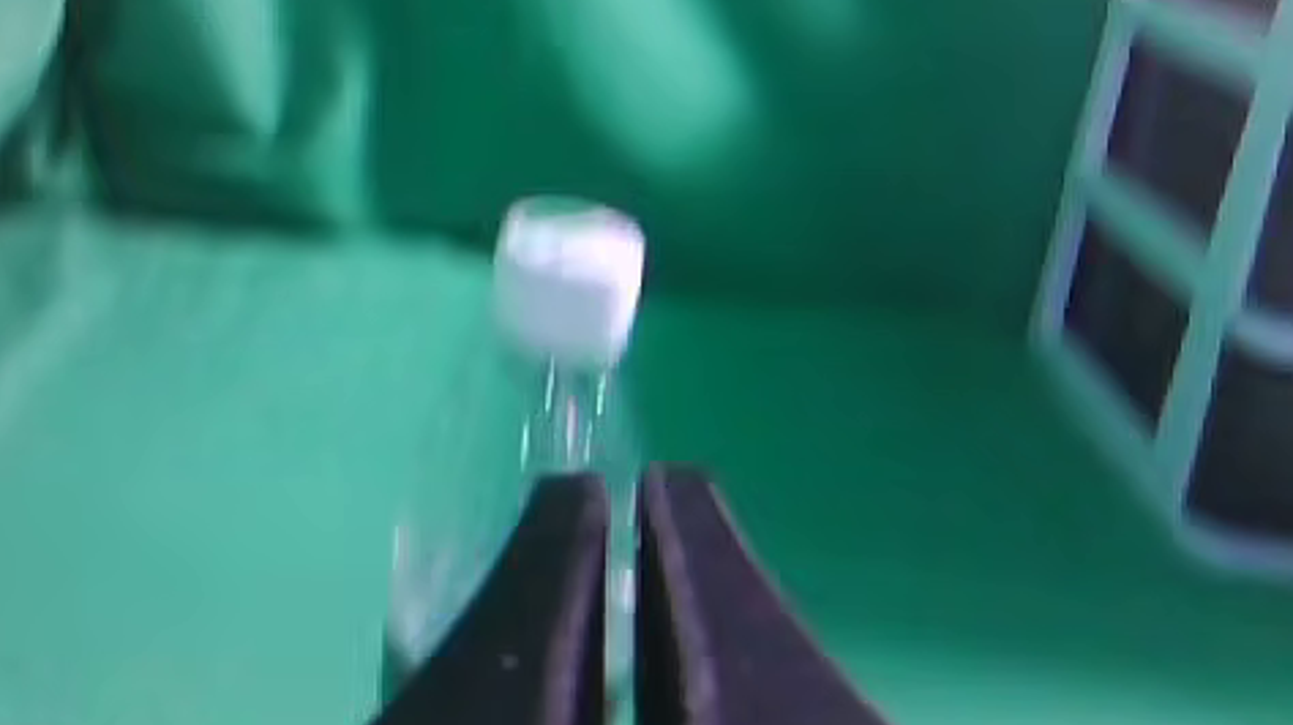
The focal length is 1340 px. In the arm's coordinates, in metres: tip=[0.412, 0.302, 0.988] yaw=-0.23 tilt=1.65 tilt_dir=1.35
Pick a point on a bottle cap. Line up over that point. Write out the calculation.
Bottle cap: pixel (566, 252)
Where the gripper would land: below the image
Offset right in the image: about -0.008 m
Offset up in the image: about 0.156 m
Image right, in the arm's axes = (cos(yaw), sin(yaw)) = (cos(-0.23), sin(-0.23)) = (0.974, -0.228)
Image up, in the arm's axes = (-sin(yaw), cos(yaw)) = (0.228, 0.974)
Move = offset right * image right + offset up * image up = -0.008 * (0.974, -0.228) + 0.156 * (0.228, 0.974) = (0.028, 0.154) m
Target = tip + move = (0.412, 0.302) + (0.028, 0.154) = (0.440, 0.456) m
Distance to move = sqrt(0.028^2 + 0.154^2) = 0.157 m
Lined up already (within 0.02 m)? 0.157 >= 0.02, so no
